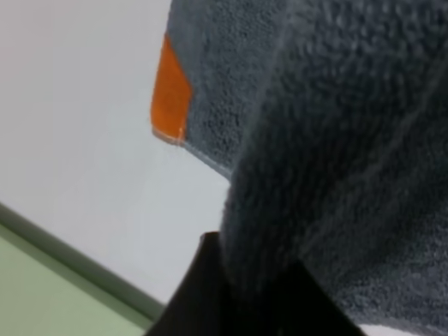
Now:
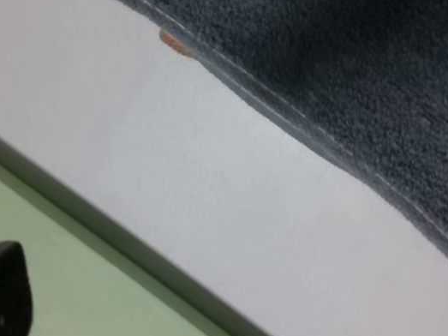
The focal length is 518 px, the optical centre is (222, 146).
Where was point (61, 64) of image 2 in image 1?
[79, 141]
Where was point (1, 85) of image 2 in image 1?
[33, 163]
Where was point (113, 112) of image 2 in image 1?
[125, 177]
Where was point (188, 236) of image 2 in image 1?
hidden
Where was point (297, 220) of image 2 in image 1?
hidden
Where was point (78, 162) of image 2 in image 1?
[102, 222]
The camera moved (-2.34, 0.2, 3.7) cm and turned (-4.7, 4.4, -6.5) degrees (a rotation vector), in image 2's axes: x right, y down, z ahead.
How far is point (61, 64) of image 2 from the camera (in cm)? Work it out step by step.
In image 1: (79, 141)
Lens distortion: small
Without the rotation = (79, 141) rotated by (4.7, -4.4, 6.5) degrees = (38, 79)
Shift in x = 38 - 61 = -23 px
Pixels from centre = 38 - 222 = -184 px
Depth = (focal length * move right - pixels from centre * move ahead) / shift = (518 * (-2.34) - (-184) * 3.7) / (-23) = (-1212.12 - (-680.8)) / (-23) = -531.32 / (-23) = 23.1 cm
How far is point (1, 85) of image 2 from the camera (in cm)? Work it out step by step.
In image 1: (33, 163)
Lens distortion: small
Without the rotation = (33, 163) rotated by (4.7, -4.4, 6.5) degrees = (-12, 96)
Shift in x = -12 - 1 = -13 px
Pixels from centre = -12 - 222 = -234 px
Depth = (focal length * move right - pixels from centre * move ahead) / shift = (518 * (-2.34) - (-234) * 3.7) / (-13) = (-1212.12 - (-865.8)) / (-13) = -346.32 / (-13) = 26.6 cm
